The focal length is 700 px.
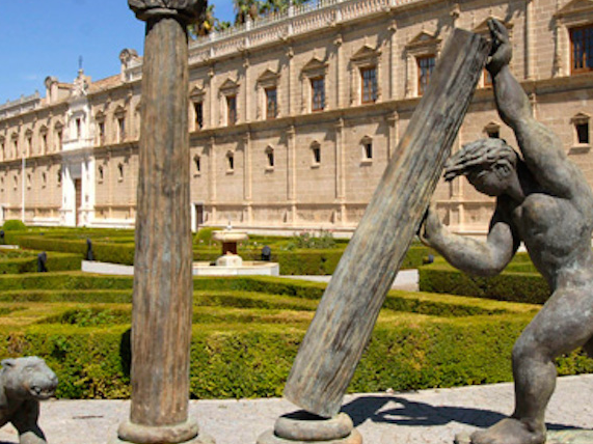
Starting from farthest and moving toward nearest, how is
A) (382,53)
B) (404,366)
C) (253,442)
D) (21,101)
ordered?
(21,101) > (382,53) > (404,366) > (253,442)

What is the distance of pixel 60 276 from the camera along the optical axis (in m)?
12.2

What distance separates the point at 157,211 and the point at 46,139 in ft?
181

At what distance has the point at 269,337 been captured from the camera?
6359 mm

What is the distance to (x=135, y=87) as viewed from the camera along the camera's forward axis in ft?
147

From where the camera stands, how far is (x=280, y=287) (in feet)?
36.3

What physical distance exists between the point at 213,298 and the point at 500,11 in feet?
63.2

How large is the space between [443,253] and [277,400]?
266cm

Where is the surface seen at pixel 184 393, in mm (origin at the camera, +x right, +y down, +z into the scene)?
(-716, 1111, 4629)

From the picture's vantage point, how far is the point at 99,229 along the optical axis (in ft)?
106

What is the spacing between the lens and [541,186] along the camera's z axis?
155 inches

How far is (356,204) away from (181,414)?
25853 millimetres

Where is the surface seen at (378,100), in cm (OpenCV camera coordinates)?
(346, -514, 2918)

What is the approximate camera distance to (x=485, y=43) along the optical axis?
4042 millimetres

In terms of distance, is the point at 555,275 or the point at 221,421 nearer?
the point at 555,275

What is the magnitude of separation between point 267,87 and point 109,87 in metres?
15.6

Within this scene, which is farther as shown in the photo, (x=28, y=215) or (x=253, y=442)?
(x=28, y=215)

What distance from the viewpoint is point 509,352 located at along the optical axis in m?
6.51

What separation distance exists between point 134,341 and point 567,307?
2702 mm

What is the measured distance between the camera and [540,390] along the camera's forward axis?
3.91 m

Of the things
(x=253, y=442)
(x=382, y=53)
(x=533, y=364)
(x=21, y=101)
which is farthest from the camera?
(x=21, y=101)

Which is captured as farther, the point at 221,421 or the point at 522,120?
the point at 221,421

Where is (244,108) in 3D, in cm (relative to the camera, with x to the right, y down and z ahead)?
(-265, -591, 3684)
